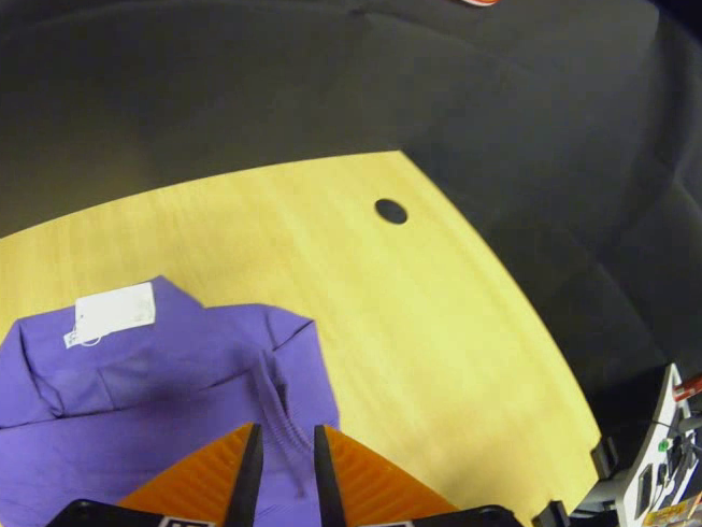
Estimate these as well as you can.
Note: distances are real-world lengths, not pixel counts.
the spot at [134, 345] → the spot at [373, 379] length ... 0.26 meters
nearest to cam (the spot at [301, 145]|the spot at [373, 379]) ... the spot at [373, 379]
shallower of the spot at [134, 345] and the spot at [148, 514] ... the spot at [148, 514]
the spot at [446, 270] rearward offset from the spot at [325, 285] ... 0.09 meters
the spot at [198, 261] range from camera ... 0.38 meters
